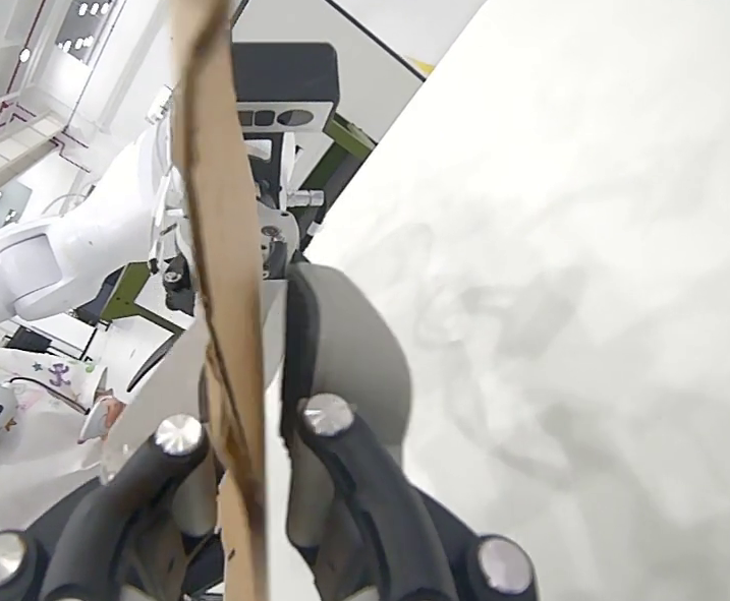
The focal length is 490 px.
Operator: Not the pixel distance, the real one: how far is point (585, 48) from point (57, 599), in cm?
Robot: 46.8 cm
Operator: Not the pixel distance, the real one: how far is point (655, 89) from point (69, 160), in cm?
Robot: 650.7 cm
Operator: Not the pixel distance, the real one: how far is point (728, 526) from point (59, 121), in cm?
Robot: 696.1 cm
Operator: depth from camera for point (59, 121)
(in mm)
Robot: 5438 mm
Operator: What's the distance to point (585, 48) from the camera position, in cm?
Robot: 39.9 cm
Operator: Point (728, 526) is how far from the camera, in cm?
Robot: 19.7 cm
